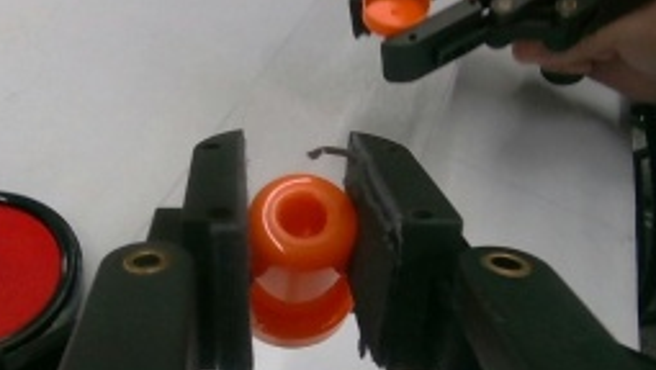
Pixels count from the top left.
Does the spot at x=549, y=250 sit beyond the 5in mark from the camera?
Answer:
Yep.
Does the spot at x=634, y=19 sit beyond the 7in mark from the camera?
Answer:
Yep.
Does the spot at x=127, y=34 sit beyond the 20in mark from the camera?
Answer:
Nope.
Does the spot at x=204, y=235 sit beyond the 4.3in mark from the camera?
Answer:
Nope.
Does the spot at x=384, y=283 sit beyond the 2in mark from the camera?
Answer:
Yep.
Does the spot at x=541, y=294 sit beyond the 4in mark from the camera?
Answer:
Nope.
